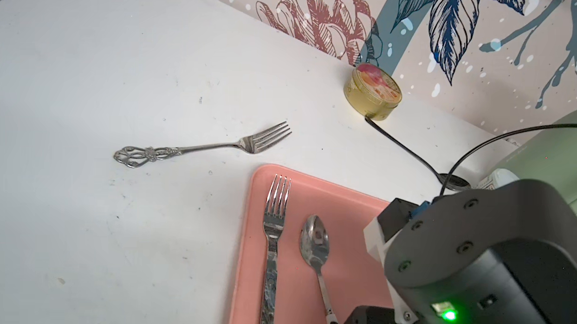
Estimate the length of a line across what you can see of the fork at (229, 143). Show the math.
Physical span ≈ 21.5 cm
Opposite edges: (118, 161), (290, 134)
Span in the image = √((290 − 118)² + (161 − 134)²) = 174 px
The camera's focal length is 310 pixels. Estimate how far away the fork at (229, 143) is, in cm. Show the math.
Distance = focal length × physical span ÷ span in the image = 310 × 21.5 ÷ 174 = 38.3 cm
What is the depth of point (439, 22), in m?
0.61
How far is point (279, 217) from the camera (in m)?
0.35
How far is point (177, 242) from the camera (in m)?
0.29
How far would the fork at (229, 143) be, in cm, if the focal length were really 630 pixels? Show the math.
Distance = focal length × physical span ÷ span in the image = 630 × 21.5 ÷ 174 = 77.8 cm
